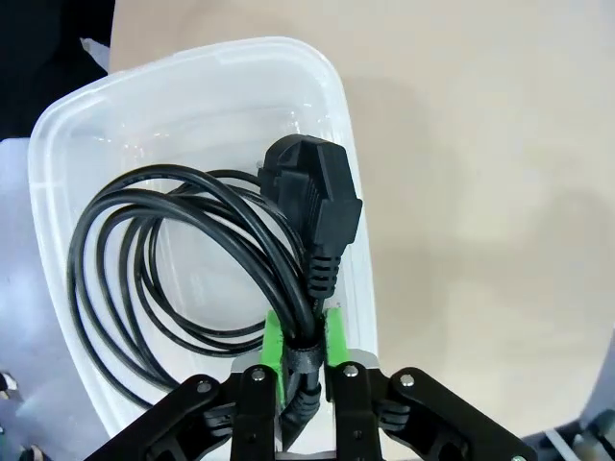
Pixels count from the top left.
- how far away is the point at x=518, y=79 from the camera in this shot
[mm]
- approx. 265 mm
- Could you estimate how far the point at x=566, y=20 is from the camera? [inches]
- approx. 10 in
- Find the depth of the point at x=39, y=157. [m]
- approx. 0.18 m
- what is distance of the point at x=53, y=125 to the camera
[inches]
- approx. 7 in
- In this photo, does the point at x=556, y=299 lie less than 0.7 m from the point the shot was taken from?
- yes
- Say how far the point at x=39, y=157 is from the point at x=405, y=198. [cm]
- approx. 29 cm
